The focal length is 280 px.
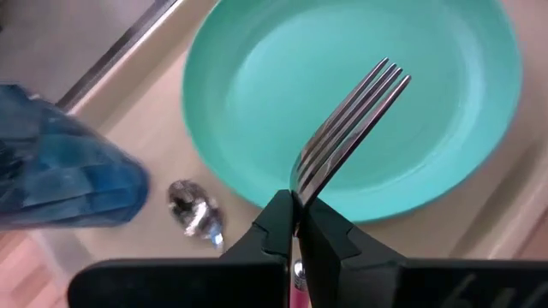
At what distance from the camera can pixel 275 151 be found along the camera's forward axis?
22.6cm

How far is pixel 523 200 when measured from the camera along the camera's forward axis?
7.37 inches

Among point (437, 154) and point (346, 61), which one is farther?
point (346, 61)

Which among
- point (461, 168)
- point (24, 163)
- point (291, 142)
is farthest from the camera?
point (291, 142)

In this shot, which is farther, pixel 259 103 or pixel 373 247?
pixel 259 103

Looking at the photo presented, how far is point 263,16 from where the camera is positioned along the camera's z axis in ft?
0.877

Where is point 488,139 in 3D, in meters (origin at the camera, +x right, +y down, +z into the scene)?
(0.145, -0.011, 0.187)

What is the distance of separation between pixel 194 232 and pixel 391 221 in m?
0.158

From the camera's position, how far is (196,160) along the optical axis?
25.6 cm

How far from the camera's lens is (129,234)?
0.245 m

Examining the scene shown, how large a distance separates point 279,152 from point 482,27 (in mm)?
188

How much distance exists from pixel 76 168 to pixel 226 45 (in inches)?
6.48

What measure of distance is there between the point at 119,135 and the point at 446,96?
11.93 inches

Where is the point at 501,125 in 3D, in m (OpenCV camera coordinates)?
(0.154, -0.021, 0.187)

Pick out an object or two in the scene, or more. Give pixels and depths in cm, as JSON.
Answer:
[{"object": "fork", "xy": [347, 128], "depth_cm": 9.1}, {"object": "plate", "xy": [308, 77], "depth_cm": 24.5}, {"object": "cup", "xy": [64, 180], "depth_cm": 17.5}]

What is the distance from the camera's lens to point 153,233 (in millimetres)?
241

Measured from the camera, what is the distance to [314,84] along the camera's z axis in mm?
242

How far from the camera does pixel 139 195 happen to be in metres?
0.244
